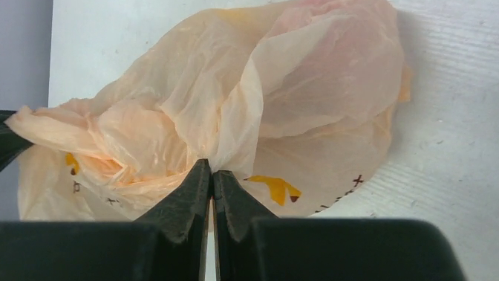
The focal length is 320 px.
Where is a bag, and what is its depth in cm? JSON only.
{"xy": [271, 120], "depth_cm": 18.7}
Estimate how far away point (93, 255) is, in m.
0.031
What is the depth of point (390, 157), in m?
0.251
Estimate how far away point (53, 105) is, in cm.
64.6
